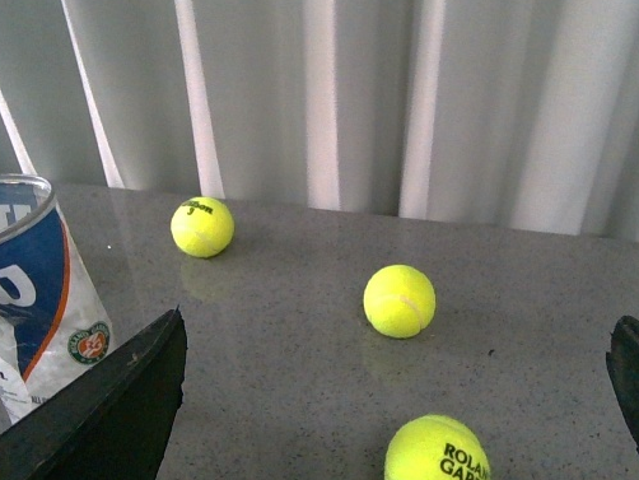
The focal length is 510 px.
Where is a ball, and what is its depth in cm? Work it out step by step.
Location: (437, 465)
Edge pixels: (385, 463), (489, 463)
Apparent span = 489 - 385 = 104 px
True span ≈ 6.5 cm
Depth = focal length · true span / apparent span = 510 · 6.5 / 104 = 31.9 cm
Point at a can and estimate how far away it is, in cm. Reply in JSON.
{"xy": [21, 285], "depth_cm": 26.9}
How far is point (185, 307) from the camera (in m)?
0.52
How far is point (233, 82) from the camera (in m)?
0.63
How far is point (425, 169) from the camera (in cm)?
65.1
